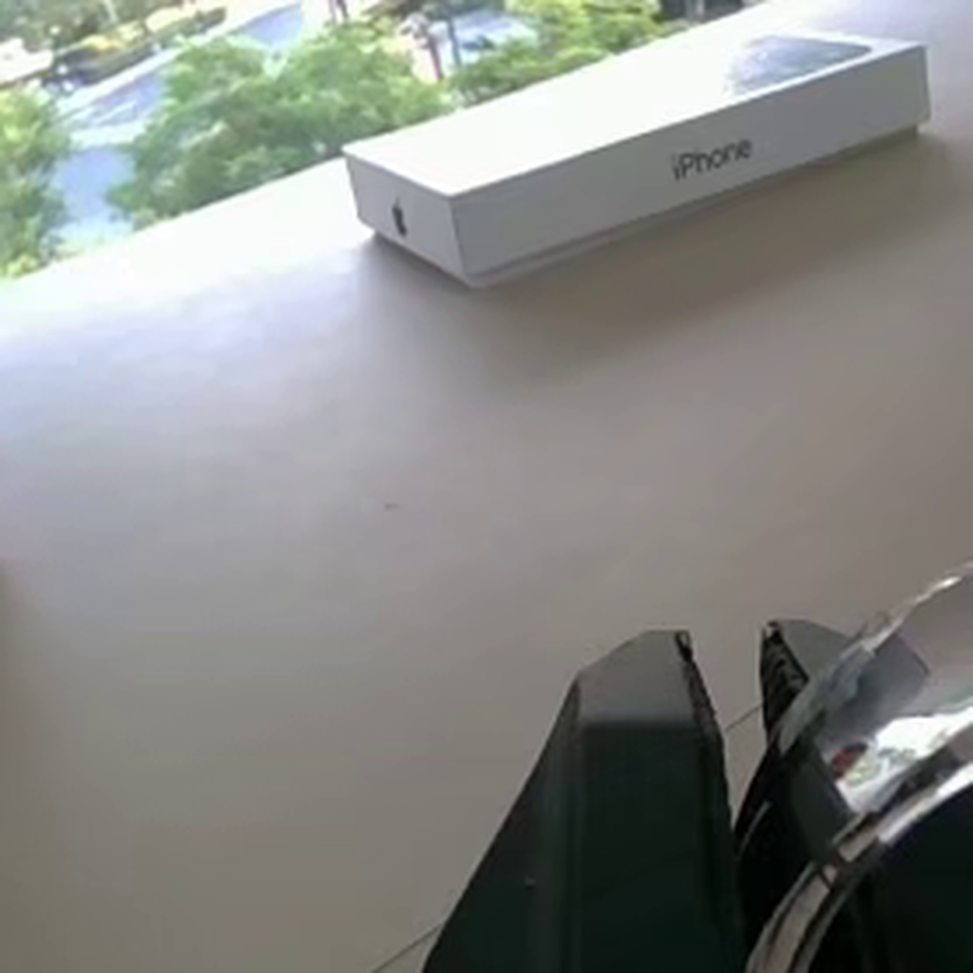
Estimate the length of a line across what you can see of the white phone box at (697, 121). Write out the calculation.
Actual span: about 21.2 cm
Edges: (374, 230), (922, 47)
Apparent span = sqrt((922 - 374)^2 + (230 - 47)^2) = 578 px
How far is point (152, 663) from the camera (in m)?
0.306
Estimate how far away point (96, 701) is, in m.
0.297
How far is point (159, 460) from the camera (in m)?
0.394
